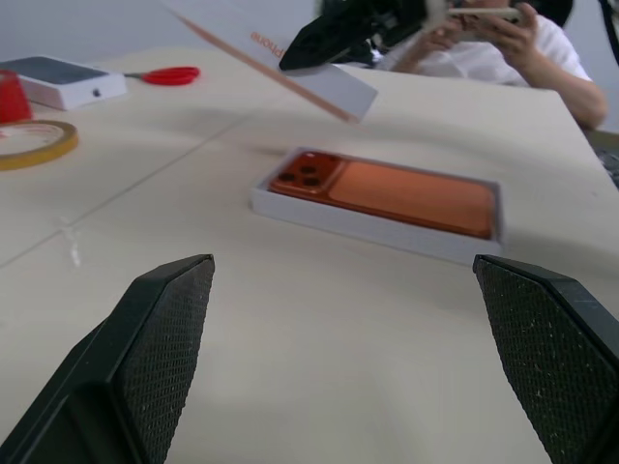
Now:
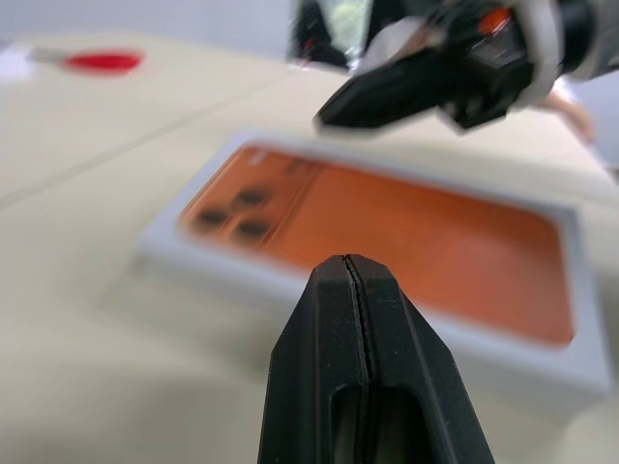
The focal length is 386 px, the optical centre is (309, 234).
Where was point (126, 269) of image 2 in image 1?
[236, 208]
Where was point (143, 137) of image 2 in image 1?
[220, 131]
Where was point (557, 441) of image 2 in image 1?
hidden
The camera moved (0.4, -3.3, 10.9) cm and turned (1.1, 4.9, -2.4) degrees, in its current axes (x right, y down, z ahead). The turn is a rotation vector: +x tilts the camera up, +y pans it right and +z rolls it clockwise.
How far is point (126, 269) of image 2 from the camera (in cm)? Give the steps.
In image 1: (236, 208)
Lens distortion: small
Corrected for the turn = (236, 208) rotated by (-1.1, -4.9, 2.4) degrees = (202, 211)
Shift in x = 202 - 126 = 76 px
Pixels from centre = 202 - 309 = -107 px
Depth = (focal length * move right - pixels from centre * move ahead) / shift = (386 * 0.4 - (-107) * 10.9) / 76 = (154.4 - (-1166.3)) / 76 = 1320.7 / 76 = 17.4 cm
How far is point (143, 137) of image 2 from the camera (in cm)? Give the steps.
In image 1: (220, 131)
Lens distortion: small
Corrected for the turn = (220, 131) rotated by (-1.1, -4.9, 2.4) degrees = (189, 132)
Shift in x = 189 - 143 = 46 px
Pixels from centre = 189 - 309 = -120 px
Depth = (focal length * move right - pixels from centre * move ahead) / shift = (386 * 0.4 - (-120) * 10.9) / 46 = (154.4 - (-1308)) / 46 = 1462.4 / 46 = 31.8 cm
